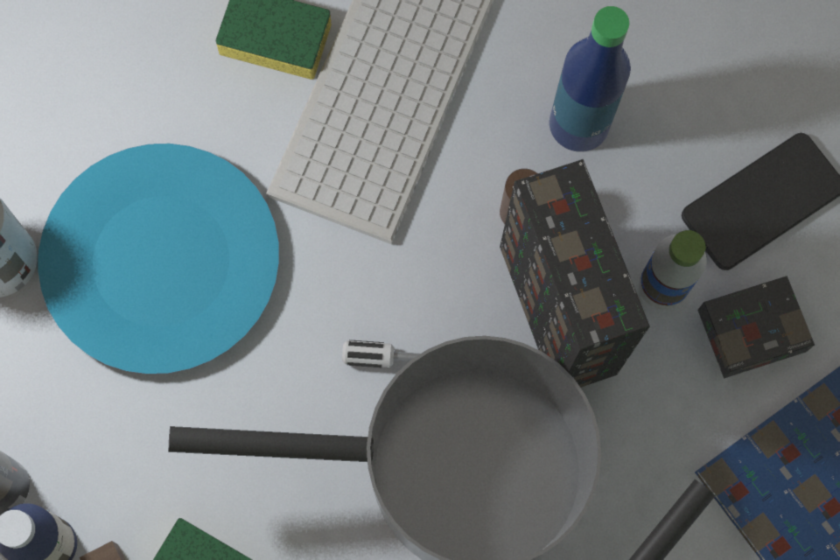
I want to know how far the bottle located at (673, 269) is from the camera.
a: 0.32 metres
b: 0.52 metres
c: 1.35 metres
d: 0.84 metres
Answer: c
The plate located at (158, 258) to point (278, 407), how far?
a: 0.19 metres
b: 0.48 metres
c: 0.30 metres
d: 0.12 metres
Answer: a
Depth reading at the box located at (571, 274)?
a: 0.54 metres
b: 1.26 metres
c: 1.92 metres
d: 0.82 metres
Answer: b
